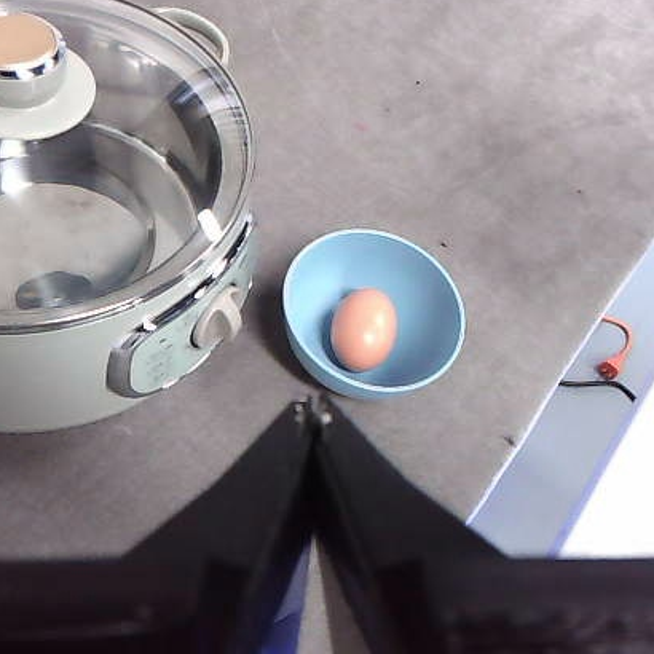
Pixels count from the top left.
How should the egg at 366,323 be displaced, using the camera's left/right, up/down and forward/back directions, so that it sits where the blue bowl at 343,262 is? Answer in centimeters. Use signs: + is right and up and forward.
-1.3, +4.0, +3.1
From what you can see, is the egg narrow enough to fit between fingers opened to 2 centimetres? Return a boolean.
false
